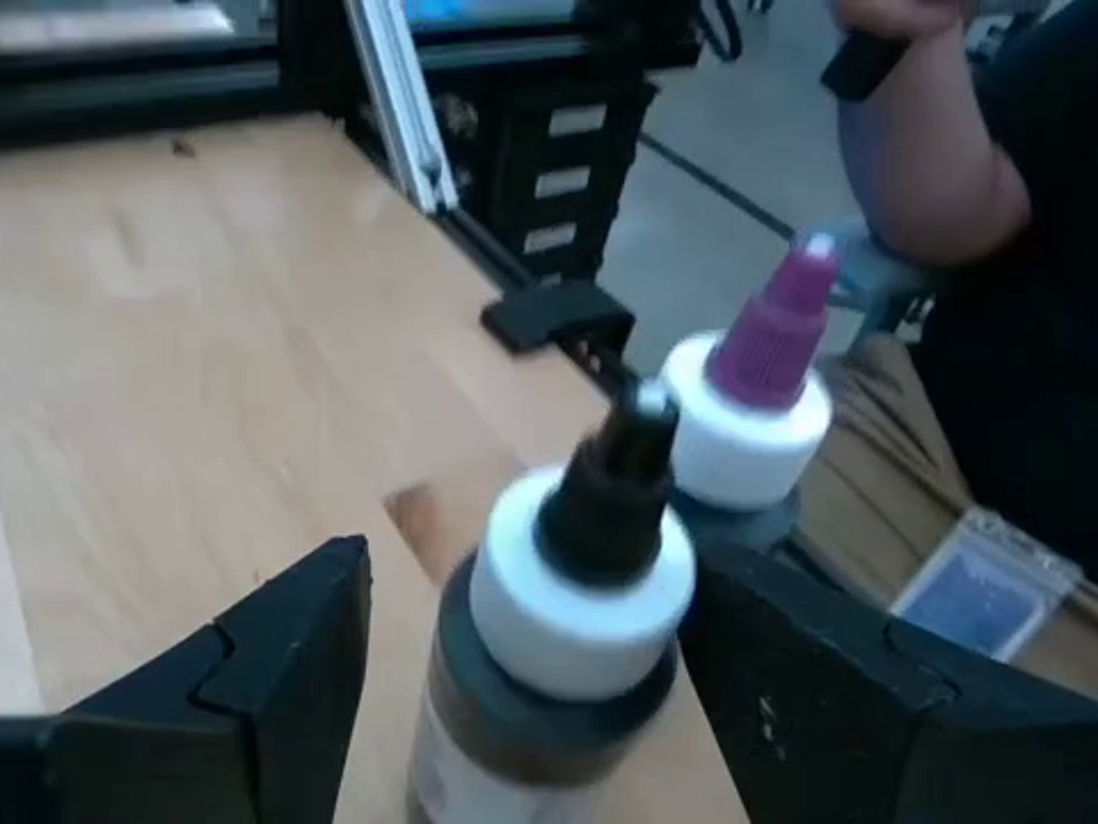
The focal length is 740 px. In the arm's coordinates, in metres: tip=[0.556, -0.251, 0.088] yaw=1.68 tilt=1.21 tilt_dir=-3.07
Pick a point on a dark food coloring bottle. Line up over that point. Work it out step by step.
Dark food coloring bottle: pixel (561, 600)
Going straight down, the gripper lands at: (515, 550)
Gap right in the image ≈ 0.002 m
Gap up in the image ≈ -0.021 m
Image right, in the arm's axes = (cos(yaw), sin(yaw)) = (cos(1.68), sin(1.68)) = (-0.109, 0.994)
Image up, in the arm's axes = (-sin(yaw), cos(yaw)) = (-0.994, -0.109)
Move = gap right × image right + gap up × image up = 0.002 × (-0.109, 0.994) + (-0.021) × (-0.994, -0.109) = (0.021, 0.004) m
Goal = tip + move = (0.556, -0.251) + (0.021, 0.004) = (0.577, -0.247) m
Length of the move = √(0.021² + 0.004²) = 0.021 m
Lined up to begin with (within 0.02 m)? 0.021 ≥ 0.02, so no
